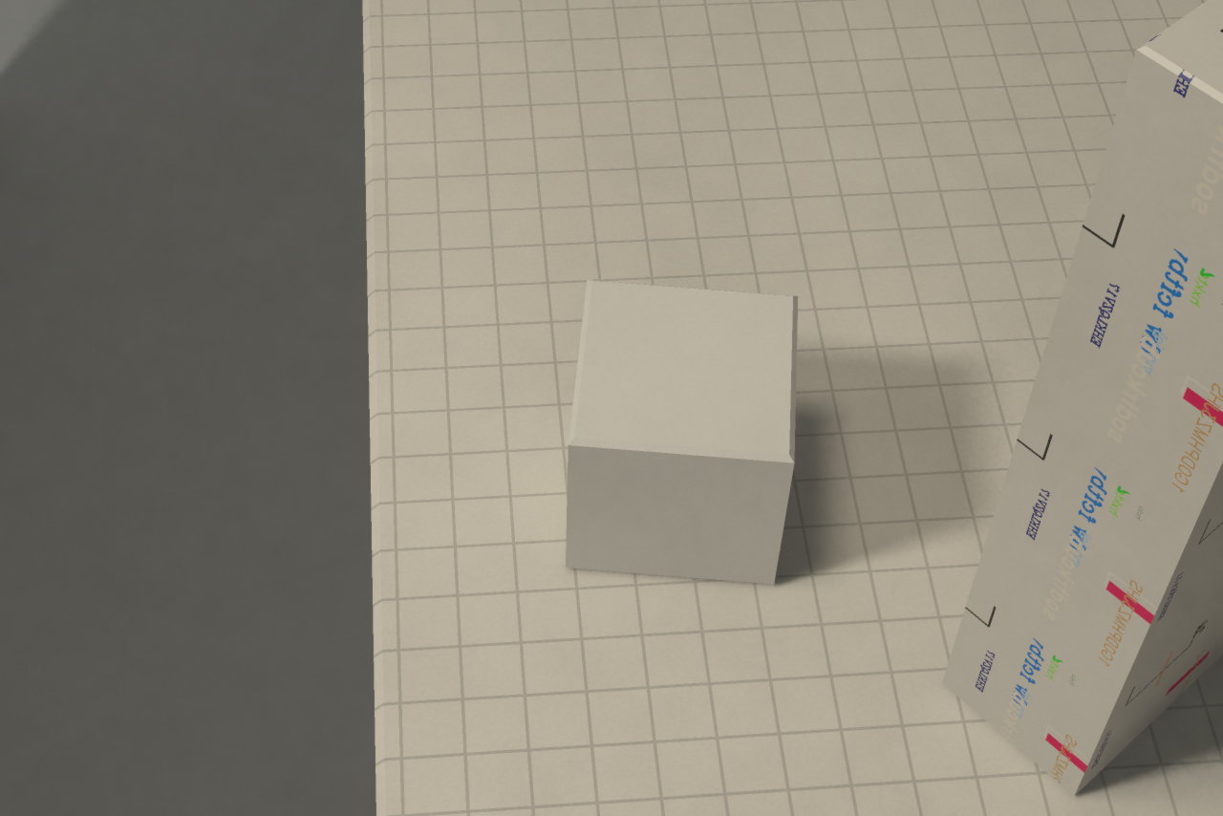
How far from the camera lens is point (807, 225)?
1.643ft

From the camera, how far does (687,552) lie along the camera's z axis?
0.422m

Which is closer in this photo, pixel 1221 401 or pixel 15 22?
pixel 1221 401

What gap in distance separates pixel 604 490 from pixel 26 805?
0.938 m

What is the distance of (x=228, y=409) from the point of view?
144.6 centimetres

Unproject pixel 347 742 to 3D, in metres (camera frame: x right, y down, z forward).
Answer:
(-0.171, 0.217, 1.274)

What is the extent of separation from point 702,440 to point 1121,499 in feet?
0.301

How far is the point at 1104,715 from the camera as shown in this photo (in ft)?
1.232

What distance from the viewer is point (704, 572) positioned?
1.403 ft

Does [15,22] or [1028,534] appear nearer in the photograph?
[1028,534]

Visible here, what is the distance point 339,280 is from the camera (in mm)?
1531

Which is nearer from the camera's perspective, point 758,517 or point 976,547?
point 758,517

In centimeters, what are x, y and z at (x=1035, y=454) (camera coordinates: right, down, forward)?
(7.5, 0.8, 34.9)

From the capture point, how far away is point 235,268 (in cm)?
153.5

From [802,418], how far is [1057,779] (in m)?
0.105

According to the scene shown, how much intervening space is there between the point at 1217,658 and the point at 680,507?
120 mm

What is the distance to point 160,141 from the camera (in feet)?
5.323
